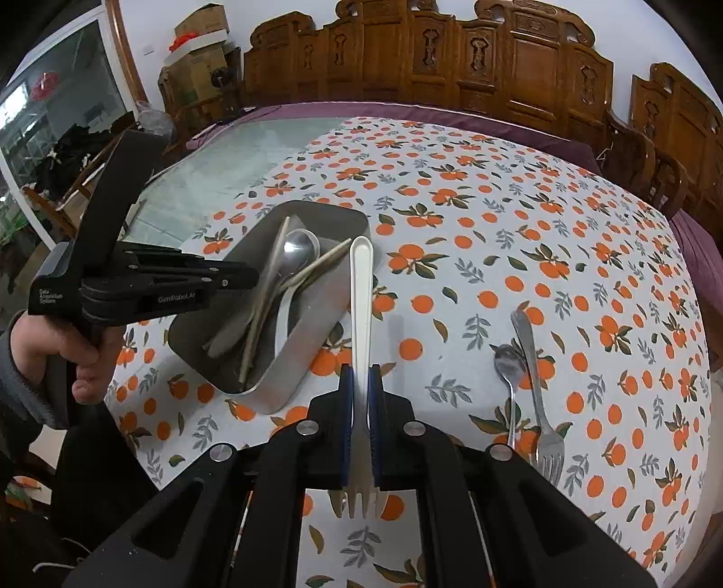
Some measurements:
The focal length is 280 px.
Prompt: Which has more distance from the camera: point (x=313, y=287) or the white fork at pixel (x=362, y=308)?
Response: Looks like point (x=313, y=287).

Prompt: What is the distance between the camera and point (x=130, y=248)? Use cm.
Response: 16 cm from the camera.

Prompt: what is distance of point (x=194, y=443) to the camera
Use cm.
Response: Roughly 20 cm.

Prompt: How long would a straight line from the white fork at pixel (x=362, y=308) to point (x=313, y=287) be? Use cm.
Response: I get 15 cm.

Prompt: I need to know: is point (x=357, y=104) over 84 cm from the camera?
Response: yes

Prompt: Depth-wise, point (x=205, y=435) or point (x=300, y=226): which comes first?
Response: Point (x=205, y=435) is in front.

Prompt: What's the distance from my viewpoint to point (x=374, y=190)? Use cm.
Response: 38 cm.

